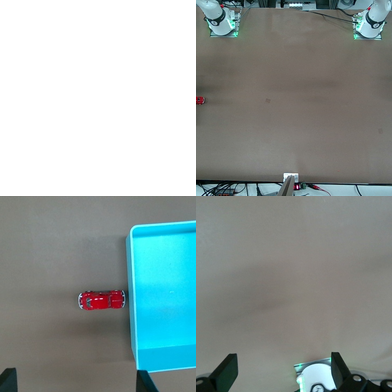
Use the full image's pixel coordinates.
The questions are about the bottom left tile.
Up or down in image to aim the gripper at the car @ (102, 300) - Up.
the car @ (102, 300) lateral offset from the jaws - 3.9 cm to the right.
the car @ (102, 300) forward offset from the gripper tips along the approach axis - 32.8 cm.
